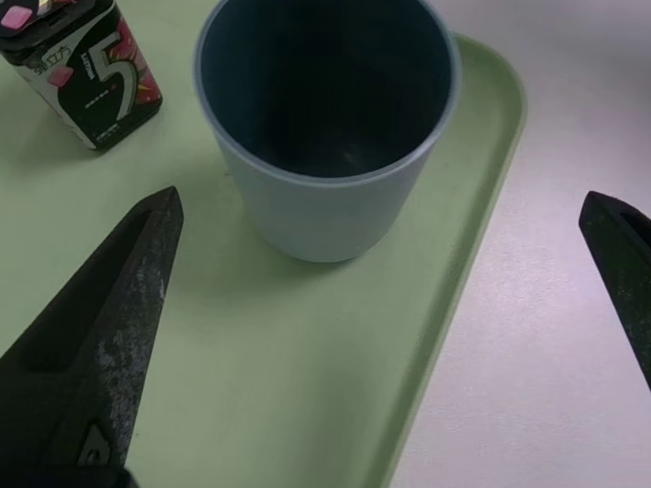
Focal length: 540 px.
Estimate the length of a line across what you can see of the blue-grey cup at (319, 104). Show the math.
Real size ≈ 6.8 cm
Edge pixels: (199, 40), (425, 161)
Apparent size = √((425 − 199)² + (161 − 40)²) = 256 px
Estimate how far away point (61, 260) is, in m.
0.229
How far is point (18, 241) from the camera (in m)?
0.231
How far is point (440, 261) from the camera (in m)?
0.238
